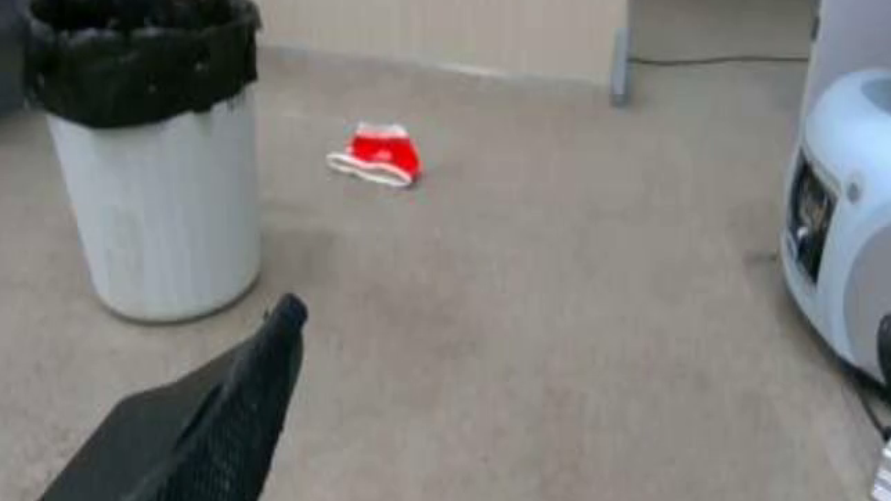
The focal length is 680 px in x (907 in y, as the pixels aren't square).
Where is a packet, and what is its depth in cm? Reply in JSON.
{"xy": [377, 154], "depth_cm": 113.9}
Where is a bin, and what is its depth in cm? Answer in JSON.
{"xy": [151, 168], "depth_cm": 71.1}
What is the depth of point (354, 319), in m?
0.823
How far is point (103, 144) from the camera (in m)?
0.688
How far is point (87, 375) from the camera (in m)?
0.702
